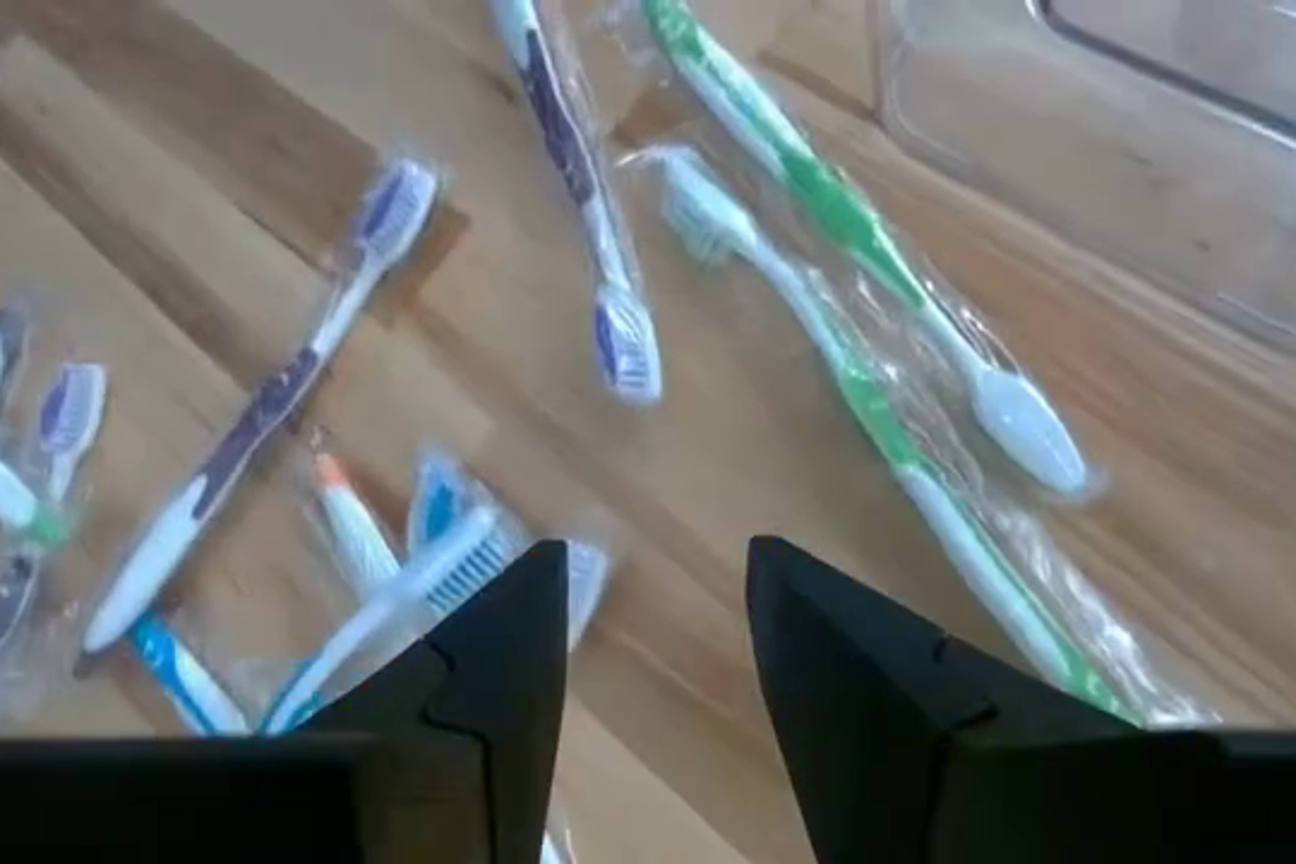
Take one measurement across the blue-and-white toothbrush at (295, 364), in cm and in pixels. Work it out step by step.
Actual span: about 17.5 cm
Edge pixels: (105, 649), (426, 168)
Apparent span = sqrt((426 - 105)^2 + (649 - 168)^2) = 578 px
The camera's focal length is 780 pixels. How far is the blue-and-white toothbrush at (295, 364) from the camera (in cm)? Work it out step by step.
Distance = focal length * actual span / apparent span = 780 * 17.5 / 578 = 23.6 cm
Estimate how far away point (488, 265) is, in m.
0.237
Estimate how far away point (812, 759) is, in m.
0.083
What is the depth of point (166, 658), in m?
0.229
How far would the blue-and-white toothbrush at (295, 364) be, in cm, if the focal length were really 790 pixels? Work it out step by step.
Distance = focal length * actual span / apparent span = 790 * 17.5 / 578 = 23.9 cm
